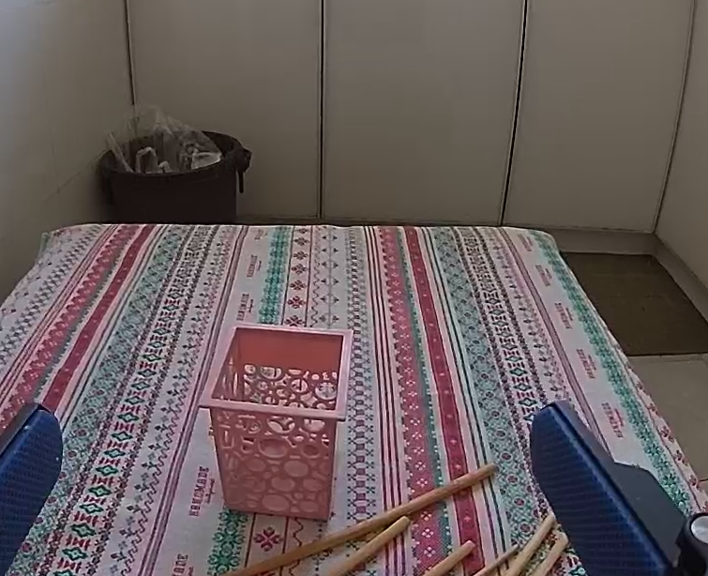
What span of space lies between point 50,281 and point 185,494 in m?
0.306

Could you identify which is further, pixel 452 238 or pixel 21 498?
pixel 452 238

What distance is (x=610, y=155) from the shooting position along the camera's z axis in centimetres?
115.0

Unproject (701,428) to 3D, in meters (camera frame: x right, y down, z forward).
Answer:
(0.586, 0.241, 0.823)

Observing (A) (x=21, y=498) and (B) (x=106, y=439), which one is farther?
(B) (x=106, y=439)

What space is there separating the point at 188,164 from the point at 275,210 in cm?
24.1

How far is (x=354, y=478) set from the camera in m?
0.375

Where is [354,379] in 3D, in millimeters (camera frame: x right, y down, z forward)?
(1, 73, 460)

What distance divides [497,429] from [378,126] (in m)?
0.825

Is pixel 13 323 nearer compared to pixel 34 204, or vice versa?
pixel 13 323

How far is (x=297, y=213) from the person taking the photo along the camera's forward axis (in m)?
1.227

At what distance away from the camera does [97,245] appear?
1.982 feet

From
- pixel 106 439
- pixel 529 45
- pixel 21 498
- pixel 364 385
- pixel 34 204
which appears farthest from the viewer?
pixel 529 45

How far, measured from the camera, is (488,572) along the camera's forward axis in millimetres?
308

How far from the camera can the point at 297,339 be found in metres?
0.347

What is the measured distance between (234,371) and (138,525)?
0.119m

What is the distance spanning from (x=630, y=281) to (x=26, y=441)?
130.7 cm

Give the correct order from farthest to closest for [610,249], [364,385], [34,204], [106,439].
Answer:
[610,249]
[34,204]
[364,385]
[106,439]

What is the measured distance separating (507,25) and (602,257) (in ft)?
1.912

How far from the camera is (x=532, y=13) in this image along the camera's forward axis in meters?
0.998

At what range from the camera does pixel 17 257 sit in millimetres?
700

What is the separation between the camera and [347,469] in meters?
0.383

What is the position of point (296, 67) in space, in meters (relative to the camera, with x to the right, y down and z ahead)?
(-0.106, -0.426, 1.057)
